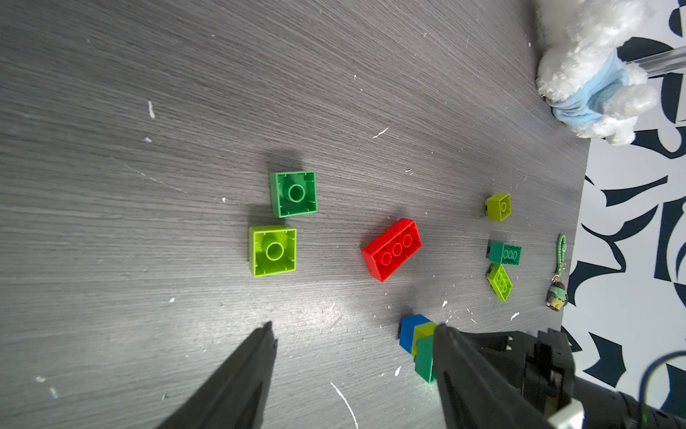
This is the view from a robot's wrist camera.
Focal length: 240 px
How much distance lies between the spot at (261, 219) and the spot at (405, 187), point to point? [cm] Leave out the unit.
16.3

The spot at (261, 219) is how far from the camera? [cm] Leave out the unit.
19.4

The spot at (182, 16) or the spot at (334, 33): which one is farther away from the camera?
spot at (334, 33)

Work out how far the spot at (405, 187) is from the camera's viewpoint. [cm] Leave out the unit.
27.6

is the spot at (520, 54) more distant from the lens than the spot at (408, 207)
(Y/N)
Y

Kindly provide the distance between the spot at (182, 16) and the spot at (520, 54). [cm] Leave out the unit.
46.7

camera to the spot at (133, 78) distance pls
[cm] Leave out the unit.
14.6

